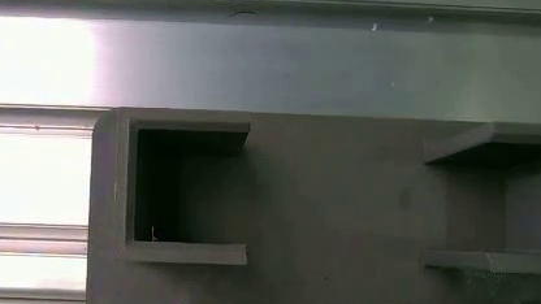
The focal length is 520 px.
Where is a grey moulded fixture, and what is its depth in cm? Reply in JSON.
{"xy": [532, 199], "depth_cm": 15.3}
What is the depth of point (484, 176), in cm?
16.6
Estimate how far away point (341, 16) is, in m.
0.177
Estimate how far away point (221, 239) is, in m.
0.166
